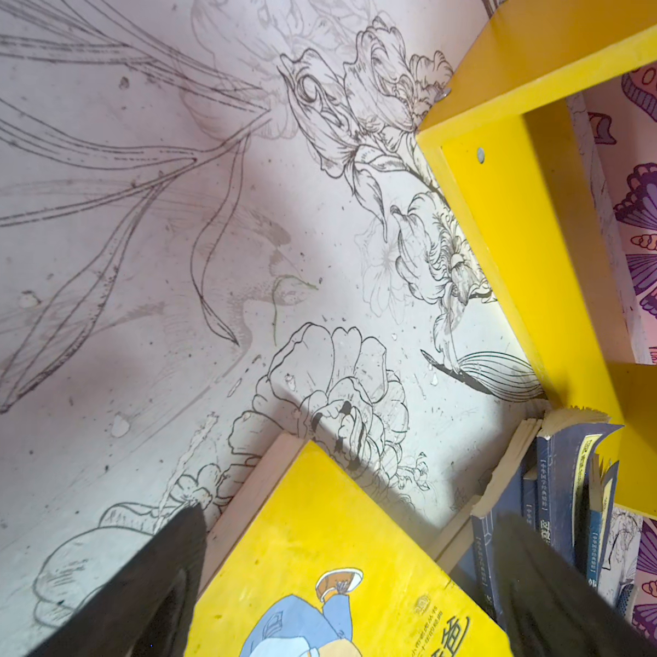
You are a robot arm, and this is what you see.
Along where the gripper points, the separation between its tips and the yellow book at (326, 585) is 1.2 in.
